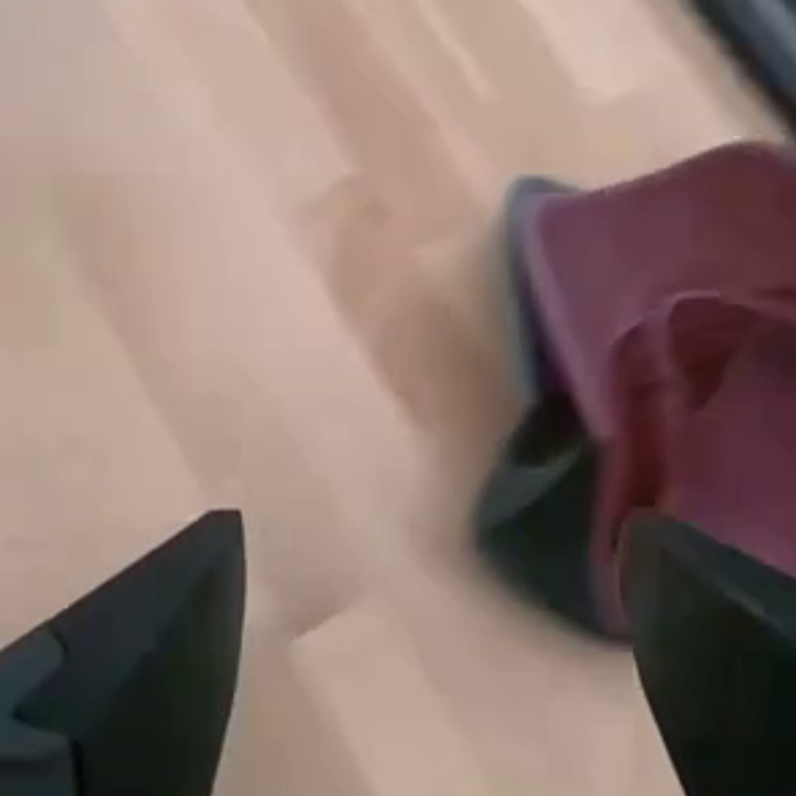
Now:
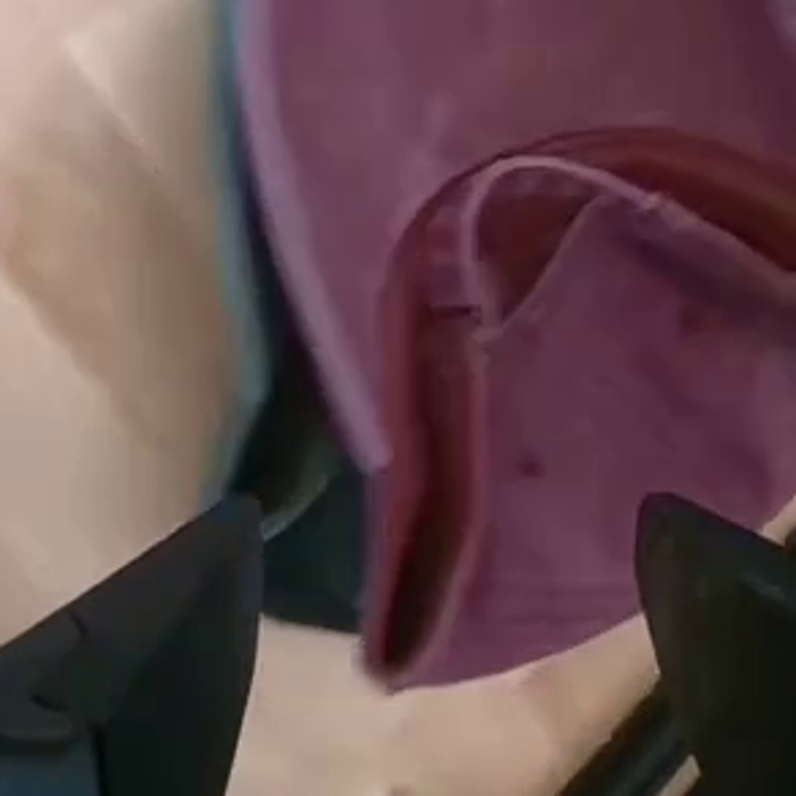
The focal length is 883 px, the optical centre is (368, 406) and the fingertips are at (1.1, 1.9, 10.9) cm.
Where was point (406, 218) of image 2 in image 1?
[619, 334]
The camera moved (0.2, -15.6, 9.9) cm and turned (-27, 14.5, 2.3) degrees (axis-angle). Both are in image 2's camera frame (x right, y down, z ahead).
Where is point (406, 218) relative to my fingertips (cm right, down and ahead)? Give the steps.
In image 1: (619, 334)
Lens distortion: small
Without the rotation = (619, 334) rotated by (27, -14.5, -2.3) degrees = (394, -134)
Disparity in y = -134 - 218 = -352 px
Pixels from centre = -134 - 406 = -540 px
Depth = (focal length · move down - pixels from centre · move ahead) / disparity = (883 · (-15.6) - (-540) · 9.9) / (-352) = (-13774.8 - (-5346)) / (-352) = -8428.8 / (-352) = 23.9 cm
Right of the camera = (x - centre x) · depth / focal length = (406 - 368) · 23.9 / 883 = 1.0 cm
Down from the camera = (y - centre y) · depth / focal length = (218 - 406) · 23.9 / 883 = -5.1 cm
Offset = (right, down, depth) - fingertips = (1.0, -5.1, 23.9) - (1.1, 1.9, 10.9) = (-0.1, -7.0, 13.0) cm
Would the fingertips close on that exact spot? no
